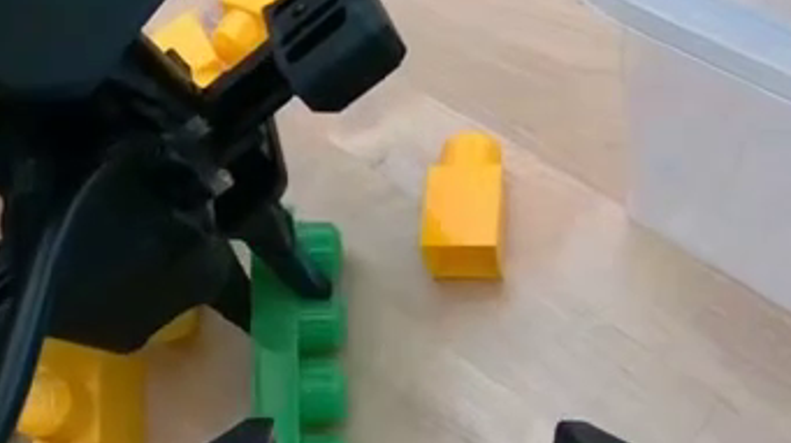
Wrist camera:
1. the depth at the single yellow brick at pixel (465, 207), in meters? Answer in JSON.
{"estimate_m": 0.302}
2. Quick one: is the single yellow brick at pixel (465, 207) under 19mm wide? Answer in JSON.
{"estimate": false}
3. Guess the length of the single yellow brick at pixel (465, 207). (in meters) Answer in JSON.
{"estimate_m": 0.064}
